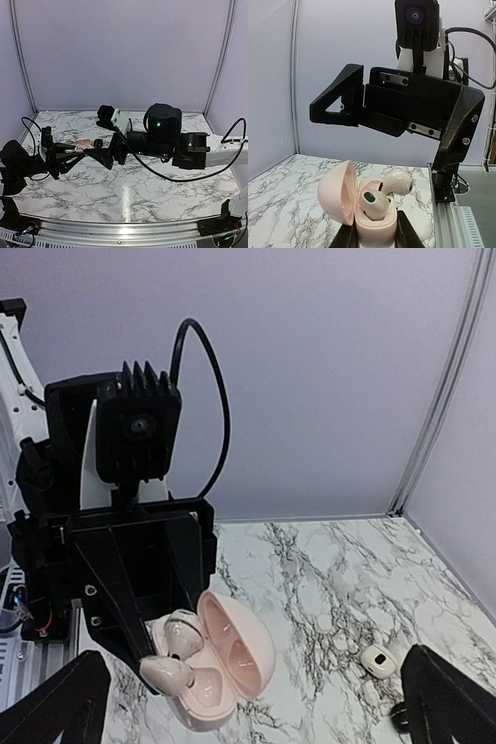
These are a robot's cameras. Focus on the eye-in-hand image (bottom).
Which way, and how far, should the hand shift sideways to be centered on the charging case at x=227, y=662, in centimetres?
Estimate: 1.1 cm to the left.
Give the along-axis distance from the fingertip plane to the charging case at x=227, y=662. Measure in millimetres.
Something like 20 mm.
